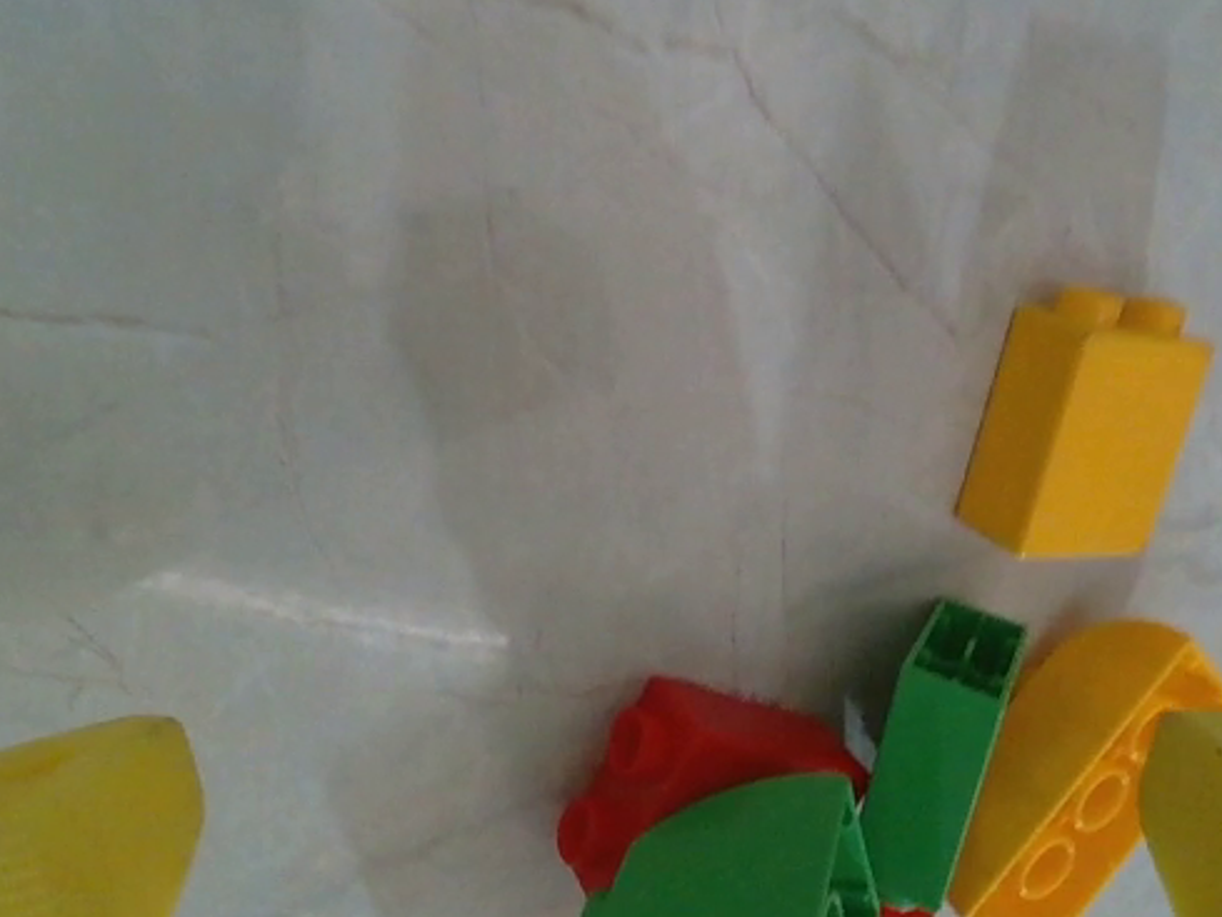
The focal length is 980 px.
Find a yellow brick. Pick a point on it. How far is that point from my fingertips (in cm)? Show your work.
Where the fingertips would meet: pixel (668, 766), depth ≈ 9.3 cm
Yellow brick: pixel (1100, 378), depth ≈ 15.0 cm
Forward = object depth − fingertip depth = 15.0 − 9.3 = 5.7 cm
Right of the fingertips ≈ 6.7 cm
Down from the fingertips ≈ -3.8 cm
Straight-line distance = √(forward² + right² + down²) = √(5.7² + 6.7² + (-3.8)²) = 9.6 cm
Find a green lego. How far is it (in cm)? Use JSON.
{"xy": [743, 893], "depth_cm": 12.6}
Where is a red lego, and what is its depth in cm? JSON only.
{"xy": [688, 740], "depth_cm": 13.9}
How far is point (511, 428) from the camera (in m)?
0.127
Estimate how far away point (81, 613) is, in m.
0.111
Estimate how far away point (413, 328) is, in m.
0.117
